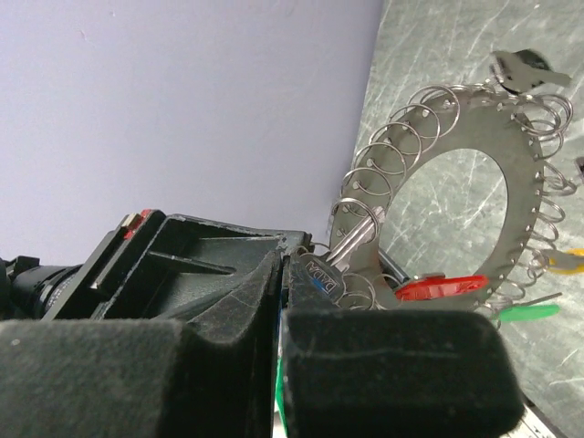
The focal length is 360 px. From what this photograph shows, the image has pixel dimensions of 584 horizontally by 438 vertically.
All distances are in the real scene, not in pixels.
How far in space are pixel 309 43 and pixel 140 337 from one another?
65.6 cm

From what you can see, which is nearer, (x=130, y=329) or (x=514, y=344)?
(x=130, y=329)

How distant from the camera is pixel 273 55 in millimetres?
603

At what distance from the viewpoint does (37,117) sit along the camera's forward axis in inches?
21.02

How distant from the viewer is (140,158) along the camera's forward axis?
60.7cm

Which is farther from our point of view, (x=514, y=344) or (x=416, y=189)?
(x=416, y=189)

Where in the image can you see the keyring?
(513,187)

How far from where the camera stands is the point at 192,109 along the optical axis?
0.601 meters

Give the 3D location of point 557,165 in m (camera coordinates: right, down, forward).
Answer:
(0.239, -0.047, 0.328)

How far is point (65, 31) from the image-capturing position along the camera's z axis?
502 millimetres

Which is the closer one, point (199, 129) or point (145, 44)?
point (145, 44)

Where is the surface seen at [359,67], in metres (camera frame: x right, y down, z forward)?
(0.111, -0.275, 0.657)

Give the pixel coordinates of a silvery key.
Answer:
(354, 248)

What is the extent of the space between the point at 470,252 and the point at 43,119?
63.2cm

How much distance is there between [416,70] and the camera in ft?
1.689

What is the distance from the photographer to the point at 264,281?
0.354 ft

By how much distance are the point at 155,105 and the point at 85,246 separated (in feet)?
0.950

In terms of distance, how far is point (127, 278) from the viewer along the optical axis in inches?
6.63

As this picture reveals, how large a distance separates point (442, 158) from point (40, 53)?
1.894ft
